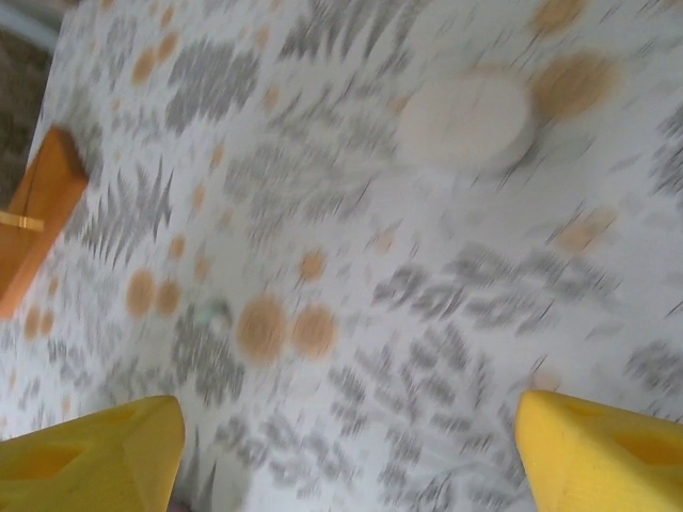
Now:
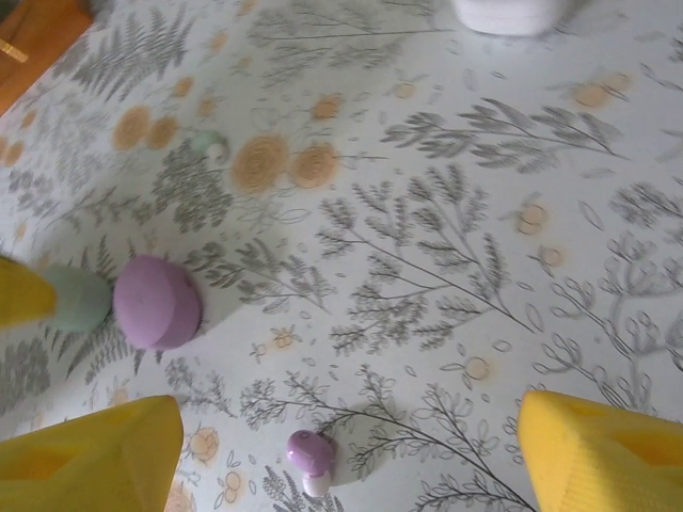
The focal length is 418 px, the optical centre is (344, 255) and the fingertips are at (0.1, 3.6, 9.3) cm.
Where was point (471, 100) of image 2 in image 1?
[452, 249]
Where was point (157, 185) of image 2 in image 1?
[174, 354]
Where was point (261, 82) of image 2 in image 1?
[246, 239]
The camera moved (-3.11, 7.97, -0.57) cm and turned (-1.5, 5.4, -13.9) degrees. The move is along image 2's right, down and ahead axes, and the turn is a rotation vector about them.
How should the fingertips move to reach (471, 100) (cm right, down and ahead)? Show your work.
Same point in image 1: (452, 249)
Lens distortion: small
With the camera's turn undone = (452, 249) rotated by (1.5, -5.4, 13.9) degrees = (411, 259)
Shift in y = 259 - 100 = 159 px
Pixels from centre = 259 - 255 = 4 px
Depth = (focal length * move down - pixels from centre * move ahead) / shift = (418 * 7.97 - 4 * (-0.57)) / 159 = (3331.46 - (-2.28)) / 159 = 3333.74 / 159 = 21.0 cm
Right of the camera = (x - centre x) * depth / focal length = (471 - 344) * 21.0 / 418 = 6.4 cm
Down from the camera = (y - centre y) * depth / focal length = (100 - 255) * 21.0 / 418 = -7.8 cm
Offset = (right, down, depth) - fingertips = (6.4, -7.8, 21.0) - (0.1, 3.6, 9.3) = (6.3, -11.4, 11.7) cm
Would closing now pinch that exact spot? no
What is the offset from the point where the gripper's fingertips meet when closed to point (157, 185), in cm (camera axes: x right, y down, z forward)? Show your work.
Same point in image 1: (174, 354)
Lens distortion: small
With the camera's turn undone = (174, 354) rotated by (1.5, -5.4, 13.9) degrees = (109, 297)
Shift in y = 297 - 185 = 112 px
Pixels from centre = 297 - 255 = 42 px
Depth = (focal length * move down - pixels from centre * move ahead) / shift = (418 * 7.97 - 42 * (-0.57)) / 112 = (3331.46 - (-23.94)) / 112 = 3355.4 / 112 = 30.0 cm
Right of the camera ≈ -13.5 cm
Down from the camera ≈ -5.1 cm
Offset = (right, down, depth) - fingertips = (-13.5, -5.1, 30.0) - (0.1, 3.6, 9.3) = (-13.6, -8.7, 20.7) cm
Would closing now pinch that exact spot? no
